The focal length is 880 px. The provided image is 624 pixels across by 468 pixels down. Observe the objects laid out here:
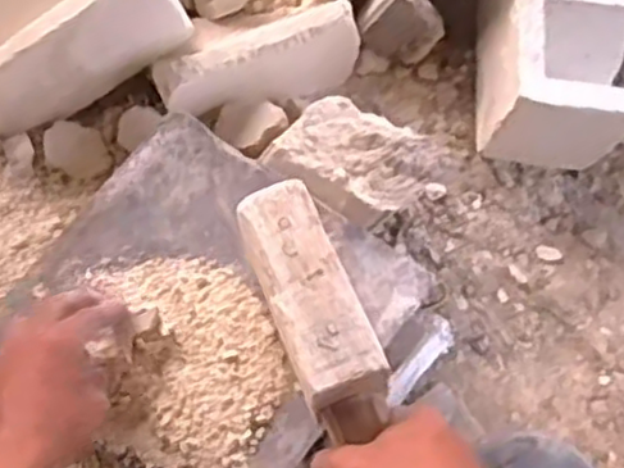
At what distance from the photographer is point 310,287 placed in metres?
0.533

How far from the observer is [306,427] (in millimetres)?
607

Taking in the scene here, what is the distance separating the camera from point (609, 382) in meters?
0.724

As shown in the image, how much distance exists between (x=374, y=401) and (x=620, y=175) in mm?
368

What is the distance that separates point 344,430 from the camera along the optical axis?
21.06 inches

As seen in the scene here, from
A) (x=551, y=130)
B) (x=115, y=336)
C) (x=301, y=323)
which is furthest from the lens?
(x=551, y=130)

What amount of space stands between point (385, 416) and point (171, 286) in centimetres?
18.7

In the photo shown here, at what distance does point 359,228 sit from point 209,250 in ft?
0.368

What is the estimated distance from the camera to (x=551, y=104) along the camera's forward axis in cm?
70.8

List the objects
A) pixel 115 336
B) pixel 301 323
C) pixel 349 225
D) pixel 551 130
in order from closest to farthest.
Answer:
pixel 301 323
pixel 115 336
pixel 349 225
pixel 551 130

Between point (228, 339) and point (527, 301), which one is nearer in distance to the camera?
point (228, 339)

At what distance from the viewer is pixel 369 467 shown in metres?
0.496

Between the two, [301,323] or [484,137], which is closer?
[301,323]

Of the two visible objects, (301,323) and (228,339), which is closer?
(301,323)

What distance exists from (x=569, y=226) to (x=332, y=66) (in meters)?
0.240

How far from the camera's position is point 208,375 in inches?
24.00

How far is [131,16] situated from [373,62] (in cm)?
23.6

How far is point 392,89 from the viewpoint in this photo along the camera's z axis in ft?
2.674

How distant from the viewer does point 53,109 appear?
2.347 ft

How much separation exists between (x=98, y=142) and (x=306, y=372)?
1.027 feet

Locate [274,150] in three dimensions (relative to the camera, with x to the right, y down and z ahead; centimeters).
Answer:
(-3.0, -6.5, 68.8)

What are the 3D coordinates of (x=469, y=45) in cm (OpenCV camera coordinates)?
(14.2, -17.3, 84.4)

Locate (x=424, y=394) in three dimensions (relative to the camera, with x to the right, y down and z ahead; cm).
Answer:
(8.6, 12.5, 70.2)
